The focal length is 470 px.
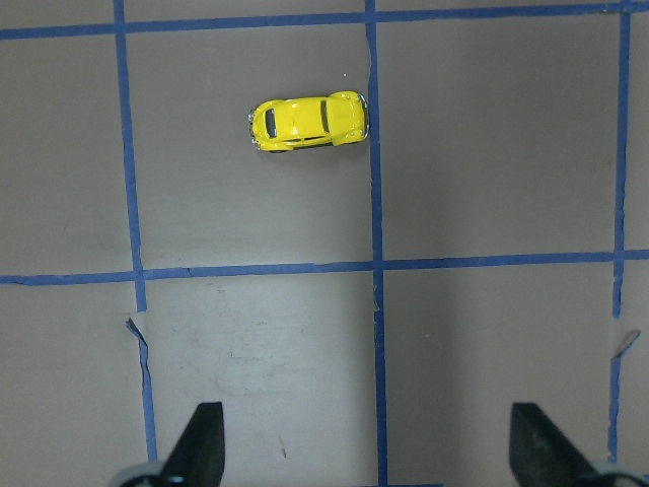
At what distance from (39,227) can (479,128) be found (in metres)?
0.445

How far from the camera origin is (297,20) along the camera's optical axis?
446 mm

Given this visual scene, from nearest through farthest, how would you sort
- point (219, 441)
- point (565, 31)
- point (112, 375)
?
1. point (219, 441)
2. point (565, 31)
3. point (112, 375)

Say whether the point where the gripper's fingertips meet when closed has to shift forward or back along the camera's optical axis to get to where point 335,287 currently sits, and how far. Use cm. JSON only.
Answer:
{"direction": "forward", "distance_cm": 31.3}

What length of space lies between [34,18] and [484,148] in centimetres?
44.9

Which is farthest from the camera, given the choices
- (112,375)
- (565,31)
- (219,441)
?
(112,375)

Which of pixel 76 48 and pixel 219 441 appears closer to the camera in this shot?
pixel 219 441

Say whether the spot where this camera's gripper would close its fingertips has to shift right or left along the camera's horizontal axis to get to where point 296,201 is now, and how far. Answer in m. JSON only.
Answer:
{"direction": "left", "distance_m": 0.043}

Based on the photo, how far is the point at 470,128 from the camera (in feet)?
1.500

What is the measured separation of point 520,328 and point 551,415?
10.0cm

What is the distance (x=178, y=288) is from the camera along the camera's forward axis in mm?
473

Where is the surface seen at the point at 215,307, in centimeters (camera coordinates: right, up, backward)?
(-11.3, -6.3, -47.5)

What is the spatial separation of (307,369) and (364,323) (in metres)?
0.076

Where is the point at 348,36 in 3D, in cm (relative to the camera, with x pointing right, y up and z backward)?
(2.0, 20.0, -44.8)

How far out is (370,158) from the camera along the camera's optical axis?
46.1 cm

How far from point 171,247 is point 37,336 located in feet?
0.551

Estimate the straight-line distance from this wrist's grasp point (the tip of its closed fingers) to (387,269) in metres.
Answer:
0.317

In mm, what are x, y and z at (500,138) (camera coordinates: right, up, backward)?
(169, 104, -458)

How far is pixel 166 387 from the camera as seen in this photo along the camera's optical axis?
484mm

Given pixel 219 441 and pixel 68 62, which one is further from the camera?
pixel 68 62

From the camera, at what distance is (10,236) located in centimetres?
46.7

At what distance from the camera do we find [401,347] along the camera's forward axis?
18.89 inches

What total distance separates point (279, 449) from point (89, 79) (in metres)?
0.416

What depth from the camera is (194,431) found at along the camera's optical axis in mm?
126

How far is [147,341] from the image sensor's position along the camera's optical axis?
0.479 metres

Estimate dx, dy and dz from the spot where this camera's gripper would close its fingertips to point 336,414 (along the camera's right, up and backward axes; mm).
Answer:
(-3, -118, -327)
